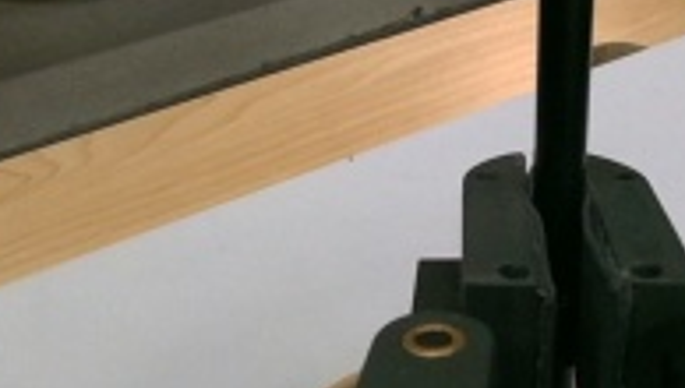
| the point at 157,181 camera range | 33.5 centimetres. |
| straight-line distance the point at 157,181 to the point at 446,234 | 13.3 centimetres. |
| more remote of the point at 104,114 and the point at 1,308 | The point at 104,114. |
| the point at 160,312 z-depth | 25.9 centimetres. |
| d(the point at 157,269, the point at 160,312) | 1.9 centimetres. |
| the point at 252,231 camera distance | 27.9 centimetres. |
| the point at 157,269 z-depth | 27.2 centimetres. |
